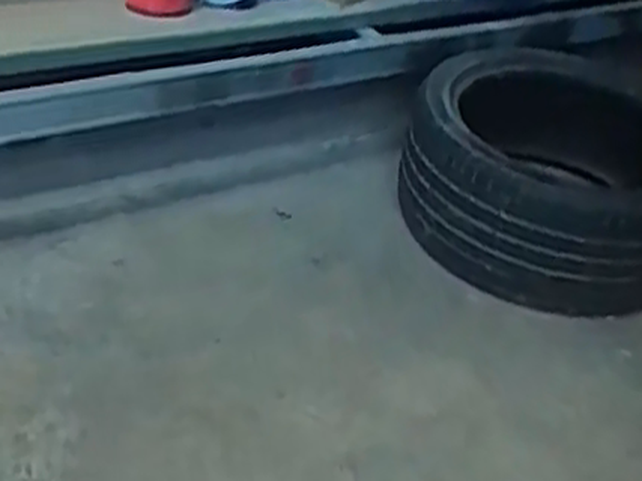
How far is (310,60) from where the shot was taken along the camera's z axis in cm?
168.5

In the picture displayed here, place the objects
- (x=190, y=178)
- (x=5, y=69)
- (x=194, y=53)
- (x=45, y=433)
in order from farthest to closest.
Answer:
(x=190, y=178), (x=194, y=53), (x=5, y=69), (x=45, y=433)

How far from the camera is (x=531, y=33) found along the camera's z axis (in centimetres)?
207.6

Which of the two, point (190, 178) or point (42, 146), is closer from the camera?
point (42, 146)

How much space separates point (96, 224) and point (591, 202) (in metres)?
0.92

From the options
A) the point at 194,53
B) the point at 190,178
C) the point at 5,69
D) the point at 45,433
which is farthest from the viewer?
the point at 190,178

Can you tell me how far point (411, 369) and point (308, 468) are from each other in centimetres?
52.3

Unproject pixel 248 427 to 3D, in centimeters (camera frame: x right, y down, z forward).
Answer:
(-10.4, 27.0, 128.6)

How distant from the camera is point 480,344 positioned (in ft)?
5.57

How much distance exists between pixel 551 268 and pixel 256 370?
0.59 metres

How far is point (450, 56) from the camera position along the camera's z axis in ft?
6.43

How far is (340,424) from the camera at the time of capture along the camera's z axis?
1265 millimetres

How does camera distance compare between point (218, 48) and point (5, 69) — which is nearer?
point (5, 69)

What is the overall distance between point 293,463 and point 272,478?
3.5cm

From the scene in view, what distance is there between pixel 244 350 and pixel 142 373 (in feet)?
0.58

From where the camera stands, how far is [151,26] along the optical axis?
161.1 cm

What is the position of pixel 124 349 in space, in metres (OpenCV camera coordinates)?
(-0.321, 0.178, 1.459)

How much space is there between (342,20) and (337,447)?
935mm

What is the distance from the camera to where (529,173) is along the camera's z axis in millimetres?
1603

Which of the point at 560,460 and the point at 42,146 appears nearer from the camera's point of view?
the point at 560,460

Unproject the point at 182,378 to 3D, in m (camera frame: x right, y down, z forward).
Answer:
(-0.211, 0.210, 1.363)

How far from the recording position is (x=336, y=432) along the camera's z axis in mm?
1255

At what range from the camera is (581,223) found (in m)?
1.60
